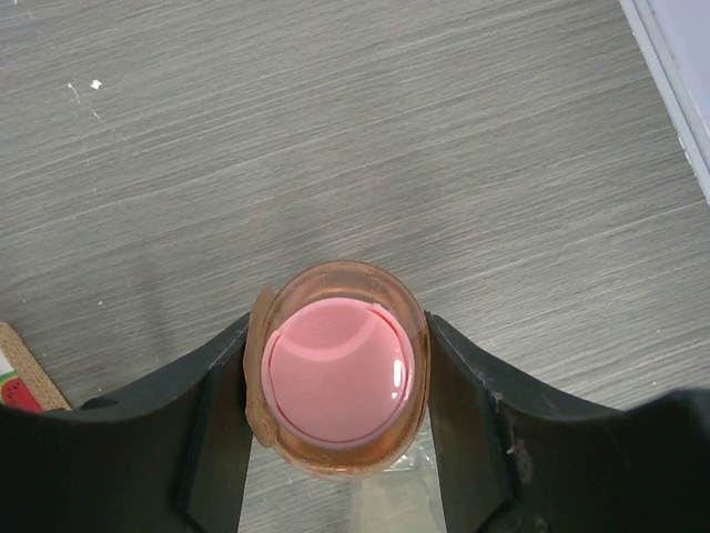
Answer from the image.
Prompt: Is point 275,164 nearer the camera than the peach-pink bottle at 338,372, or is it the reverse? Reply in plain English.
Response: Measured from the camera, the closer of point 275,164 and the peach-pink bottle at 338,372 is the peach-pink bottle at 338,372.

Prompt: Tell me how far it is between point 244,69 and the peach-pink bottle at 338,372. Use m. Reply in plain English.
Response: distance from point 244,69 to the peach-pink bottle at 338,372 is roughly 0.287 m

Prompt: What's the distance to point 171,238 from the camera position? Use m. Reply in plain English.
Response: Looking through the camera, point 171,238 is about 0.302 m away.

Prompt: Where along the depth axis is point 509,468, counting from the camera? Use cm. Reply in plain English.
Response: In this image, the depth of point 509,468 is roughly 6.6 cm.

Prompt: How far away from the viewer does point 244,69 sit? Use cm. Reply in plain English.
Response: The estimated depth of point 244,69 from the camera is 32.0 cm.

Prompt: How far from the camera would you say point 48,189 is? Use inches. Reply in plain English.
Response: From the lens, point 48,189 is about 12.2 in away.

